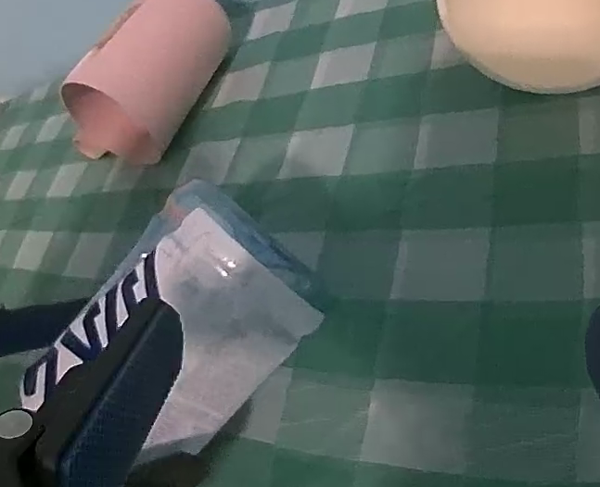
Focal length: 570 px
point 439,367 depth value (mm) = 186
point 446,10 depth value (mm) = 205
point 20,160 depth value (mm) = 449
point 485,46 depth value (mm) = 218
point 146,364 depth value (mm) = 103
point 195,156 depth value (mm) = 317
